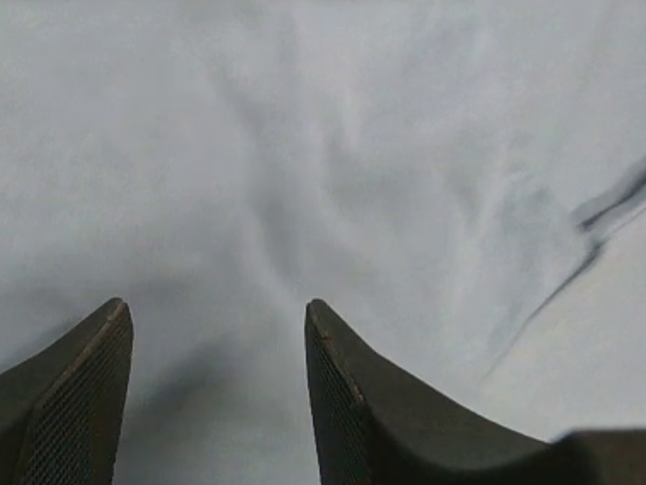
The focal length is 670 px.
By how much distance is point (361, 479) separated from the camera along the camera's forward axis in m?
0.084

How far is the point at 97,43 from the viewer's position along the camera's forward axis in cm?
16.8

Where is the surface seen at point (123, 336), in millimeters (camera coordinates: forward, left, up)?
(136, 42, -20)

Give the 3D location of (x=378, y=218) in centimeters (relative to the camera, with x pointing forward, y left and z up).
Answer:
(20.2, -1.6, 0.7)

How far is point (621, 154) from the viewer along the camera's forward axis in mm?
260

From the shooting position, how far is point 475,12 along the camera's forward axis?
0.231 meters

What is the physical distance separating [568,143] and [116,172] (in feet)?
0.530

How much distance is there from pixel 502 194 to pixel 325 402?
0.427 ft

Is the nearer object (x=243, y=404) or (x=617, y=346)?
(x=243, y=404)

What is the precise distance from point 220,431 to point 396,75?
4.67 inches

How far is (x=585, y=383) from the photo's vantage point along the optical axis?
0.242 m

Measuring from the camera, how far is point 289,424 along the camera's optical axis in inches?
7.33

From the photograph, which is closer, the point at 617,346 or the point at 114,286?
the point at 114,286

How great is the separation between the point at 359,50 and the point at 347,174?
39 millimetres

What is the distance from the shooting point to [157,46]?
0.571ft

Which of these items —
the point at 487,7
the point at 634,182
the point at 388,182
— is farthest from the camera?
the point at 634,182

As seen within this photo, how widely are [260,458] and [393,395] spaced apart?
100mm

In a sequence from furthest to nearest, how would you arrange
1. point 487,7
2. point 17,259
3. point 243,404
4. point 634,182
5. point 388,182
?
point 634,182 > point 487,7 > point 388,182 > point 243,404 > point 17,259

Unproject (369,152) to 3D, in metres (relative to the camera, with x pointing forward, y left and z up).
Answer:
(0.202, -0.014, 0.027)

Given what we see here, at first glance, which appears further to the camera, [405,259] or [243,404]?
[405,259]

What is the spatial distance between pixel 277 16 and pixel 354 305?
0.087 metres

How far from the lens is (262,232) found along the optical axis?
0.185m

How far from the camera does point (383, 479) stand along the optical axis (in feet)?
0.232
